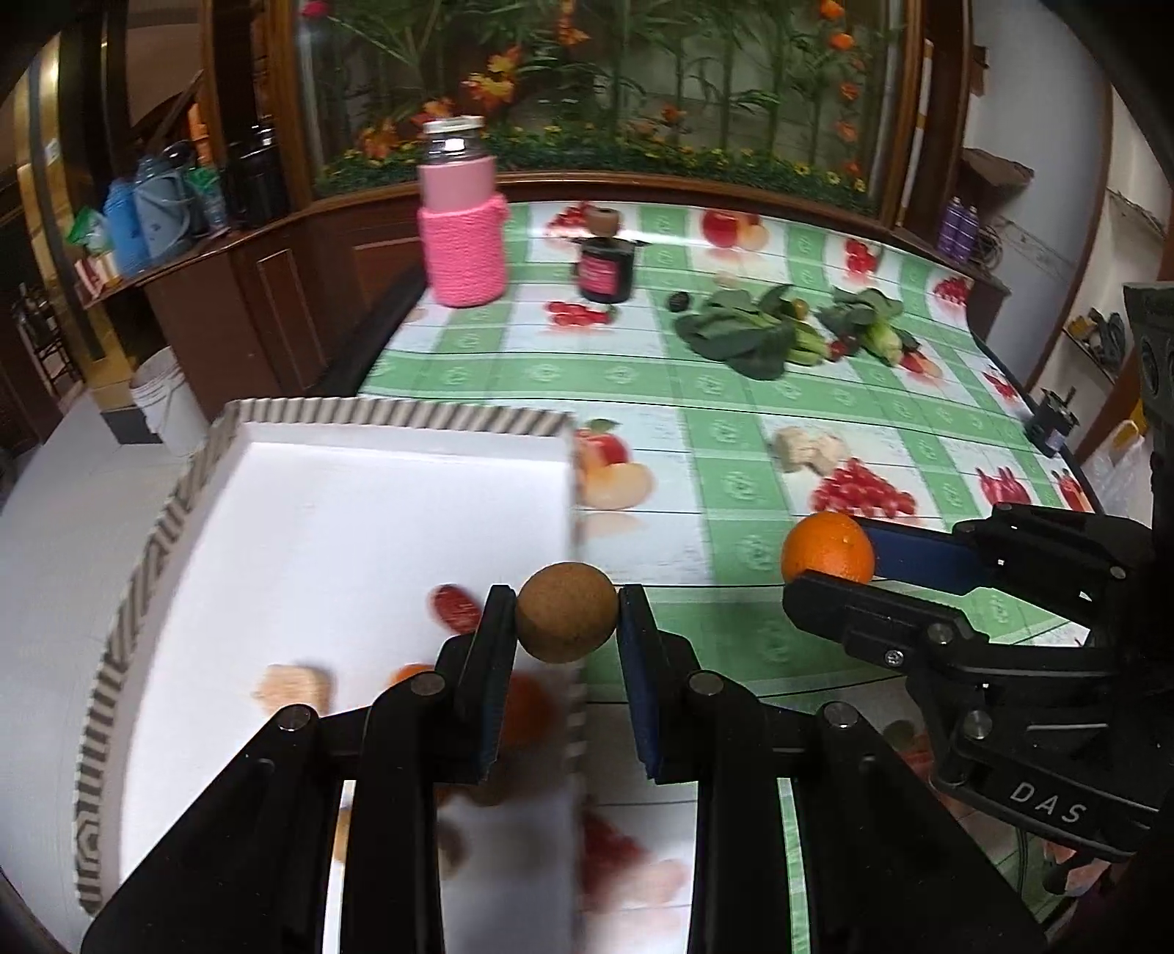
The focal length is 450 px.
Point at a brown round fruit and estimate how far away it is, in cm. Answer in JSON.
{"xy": [569, 607], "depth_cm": 10.8}
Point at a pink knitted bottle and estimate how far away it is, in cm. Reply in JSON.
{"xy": [462, 213], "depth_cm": 33.8}
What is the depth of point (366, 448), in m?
0.26
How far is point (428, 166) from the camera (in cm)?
31.0
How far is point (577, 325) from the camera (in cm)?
38.8
